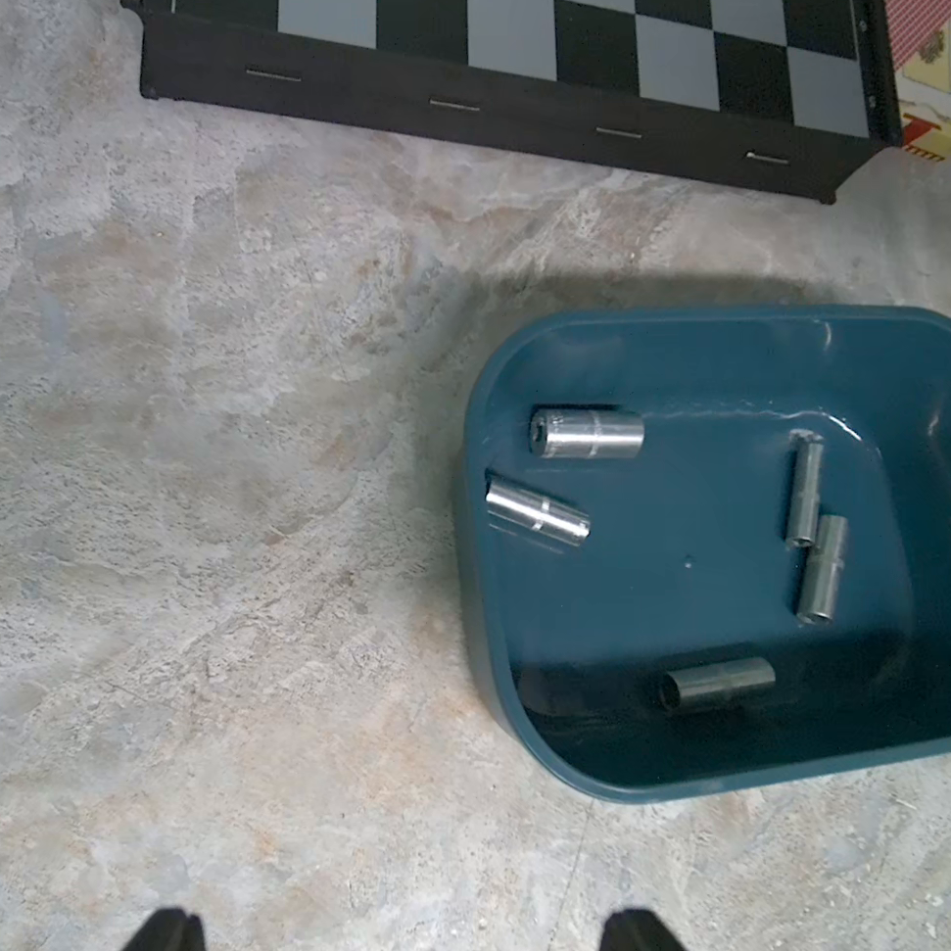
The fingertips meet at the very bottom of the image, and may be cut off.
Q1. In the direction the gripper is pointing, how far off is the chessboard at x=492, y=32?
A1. 28.9 cm

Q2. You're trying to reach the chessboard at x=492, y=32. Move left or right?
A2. right

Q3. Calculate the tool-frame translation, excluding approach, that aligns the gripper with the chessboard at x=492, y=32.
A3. 3.8 cm to the right / 15.3 cm up

